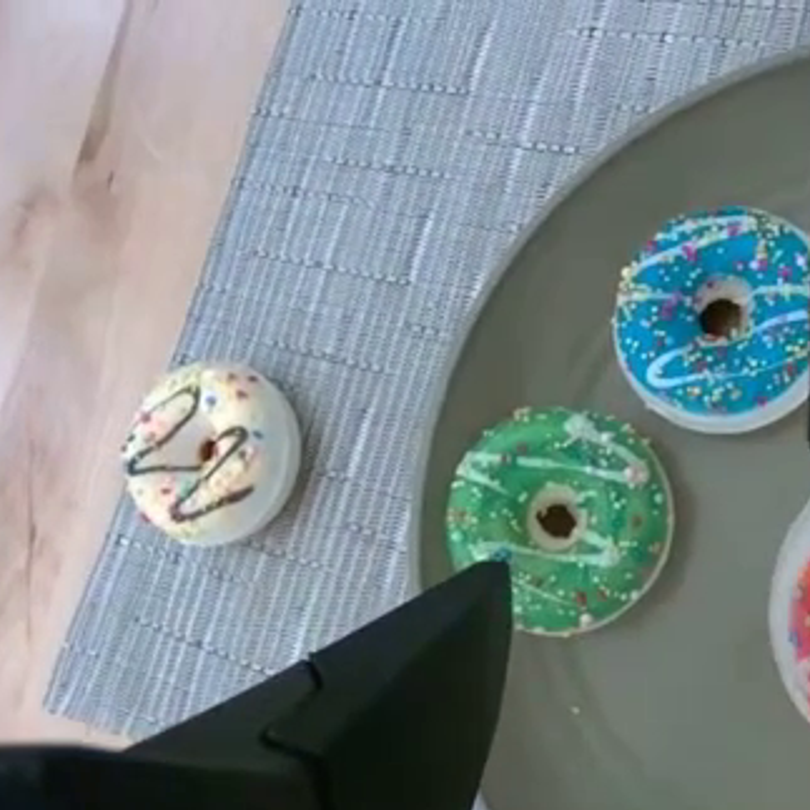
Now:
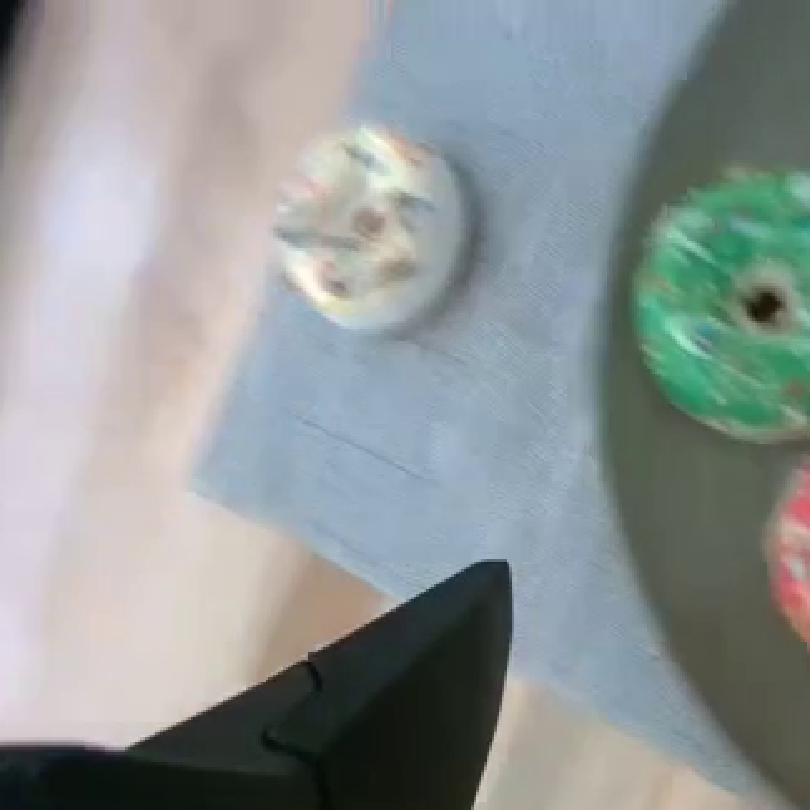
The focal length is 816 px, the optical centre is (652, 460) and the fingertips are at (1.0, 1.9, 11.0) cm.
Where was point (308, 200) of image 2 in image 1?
[148, 434]
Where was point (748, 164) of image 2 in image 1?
[534, 396]
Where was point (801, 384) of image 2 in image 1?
[585, 592]
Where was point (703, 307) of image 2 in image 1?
[500, 530]
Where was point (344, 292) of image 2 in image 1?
[185, 513]
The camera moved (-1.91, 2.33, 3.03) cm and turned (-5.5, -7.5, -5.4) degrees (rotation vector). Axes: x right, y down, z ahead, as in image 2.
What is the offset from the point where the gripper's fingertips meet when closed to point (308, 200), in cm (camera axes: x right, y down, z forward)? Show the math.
Match in image 1: (148, 434)
Lens distortion: small
Corrected for the turn = (148, 434) rotated by (5.5, 7.5, 5.4) degrees = (289, 320)
Parallax in y = 320 - 200 = 120 px
Pixels from centre = 320 - 460 = -140 px
Depth = (focal length * move down - pixels from centre * move ahead) / parallax = (816 * 2.33 - (-140) * 3.03) / 120 = (1901.28 - (-424.2)) / 120 = 2325.48 / 120 = 19.4 cm
Right of the camera = (x - centre x) * depth / focal length = (308 - 652) * 19.4 / 816 = -8.2 cm
Down from the camera = (y - centre y) * depth / focal length = (200 - 460) * 19.4 / 816 = -6.2 cm
Offset = (right, down, depth) - fingertips = (-8.2, -6.2, 19.4) - (1.0, 1.9, 11.0) = (-9.2, -8.1, 8.4) cm
Is that point where the fingertips would close? no
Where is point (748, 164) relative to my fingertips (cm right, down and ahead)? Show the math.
Match in image 1: (534, 396)
Lens distortion: small
Corrected for the turn = (534, 396) rotated by (5.5, 7.5, 5.4) degrees = (651, 311)
Parallax in y = 311 - 164 = 147 px
Pixels from centre = 311 - 460 = -149 px
Depth = (focal length * move down - pixels from centre * move ahead) / parallax = (816 * 2.33 - (-149) * 3.03) / 147 = (1901.28 - (-451.47)) / 147 = 2352.75 / 147 = 16.0 cm
Right of the camera = (x - centre x) * depth / focal length = (748 - 652) * 16.0 / 816 = 1.9 cm
Down from the camera = (y - centre y) * depth / focal length = (164 - 460) * 16.0 / 816 = -5.8 cm
Offset = (right, down, depth) - fingertips = (1.9, -5.8, 16.0) - (1.0, 1.9, 11.0) = (0.9, -7.7, 5.0) cm
Is that point where the fingertips would close? no
